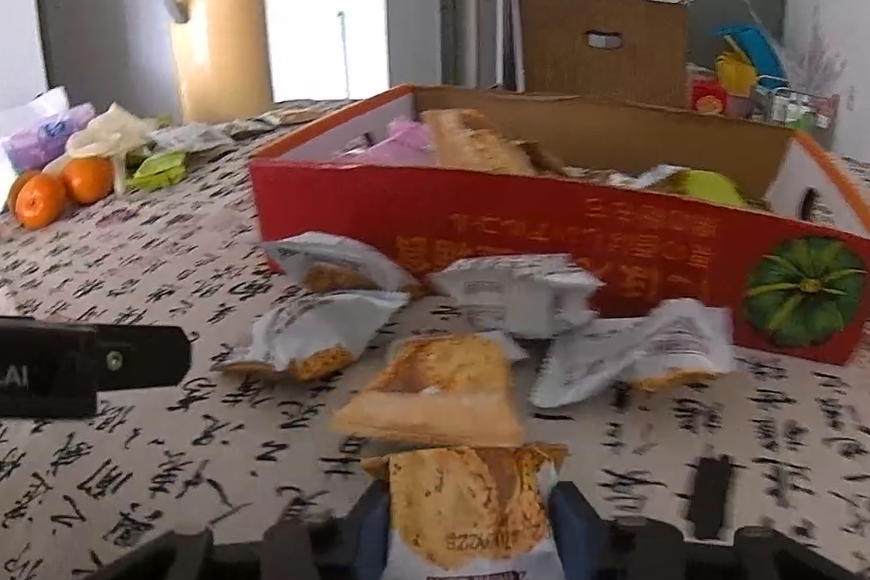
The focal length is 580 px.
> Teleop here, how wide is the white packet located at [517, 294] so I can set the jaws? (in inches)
1.3 in
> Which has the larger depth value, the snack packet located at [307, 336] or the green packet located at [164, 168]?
the green packet
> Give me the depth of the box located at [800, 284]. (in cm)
22.7 cm
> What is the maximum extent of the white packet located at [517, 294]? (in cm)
5.3 cm
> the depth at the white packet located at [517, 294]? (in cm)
21.6 cm
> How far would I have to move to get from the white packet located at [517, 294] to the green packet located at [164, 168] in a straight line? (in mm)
426 mm
